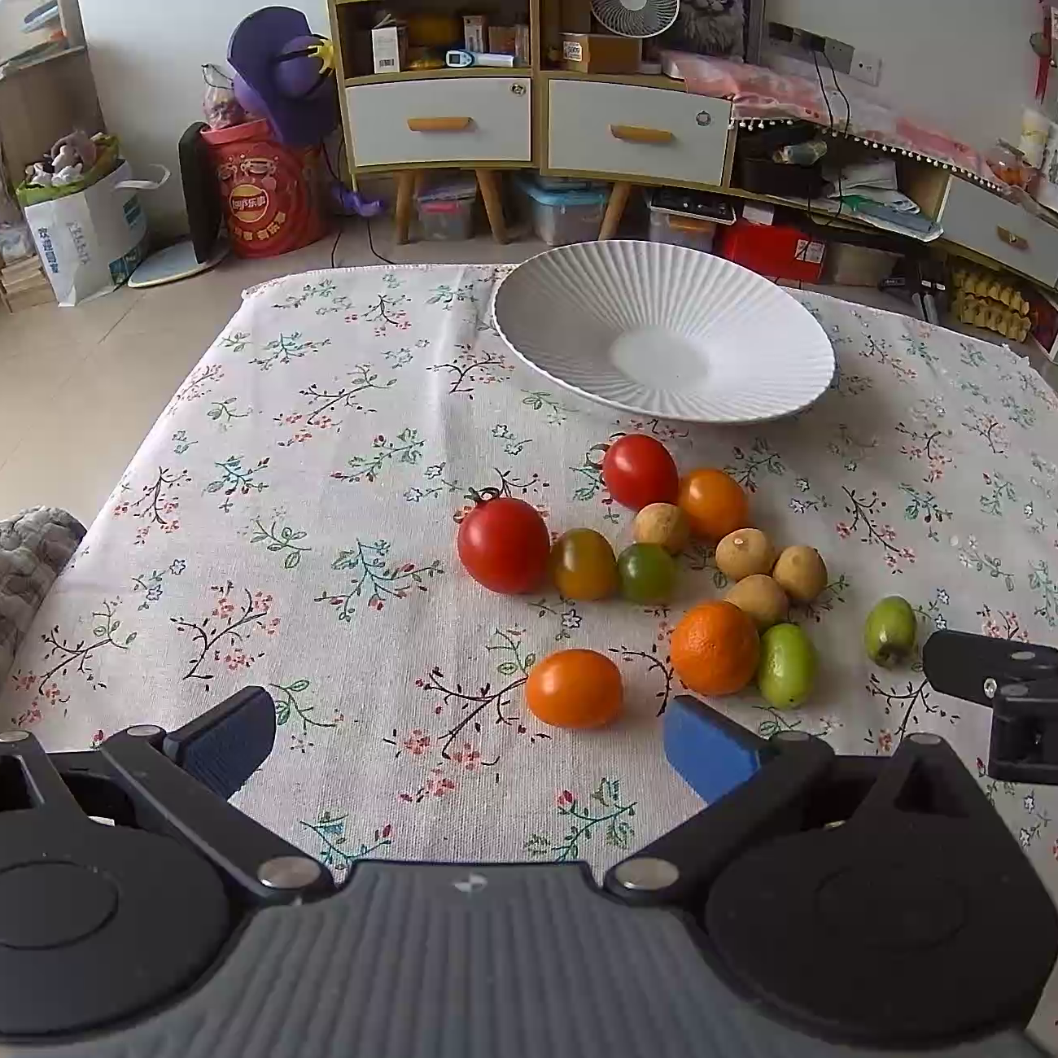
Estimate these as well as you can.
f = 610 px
Q: how wide the orange tomato at (x=575, y=688) is (metres)?
A: 0.035 m.
Q: how wide the large red tomato at (x=503, y=541) is (metres)?
A: 0.038 m.
Q: Looking at this photo, what's the depth of the ribbed white plate (metres)?
A: 0.367 m.
Q: Which object has the greater depth, the orange tomato at (x=575, y=688) or the large red tomato at (x=503, y=541)?
A: The large red tomato.
